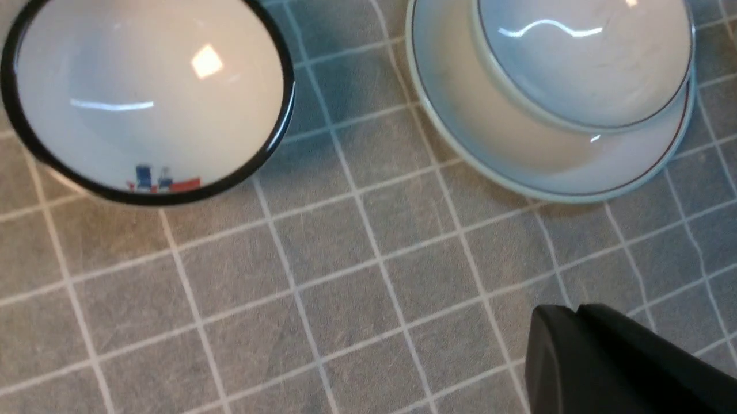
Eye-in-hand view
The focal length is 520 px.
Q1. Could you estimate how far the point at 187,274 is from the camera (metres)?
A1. 0.254 m from the camera.

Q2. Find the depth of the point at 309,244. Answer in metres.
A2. About 0.269 m.

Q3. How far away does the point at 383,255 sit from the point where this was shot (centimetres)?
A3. About 27.6 cm from the camera.

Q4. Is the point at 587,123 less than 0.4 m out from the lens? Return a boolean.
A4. true

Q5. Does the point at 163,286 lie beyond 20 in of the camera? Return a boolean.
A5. false

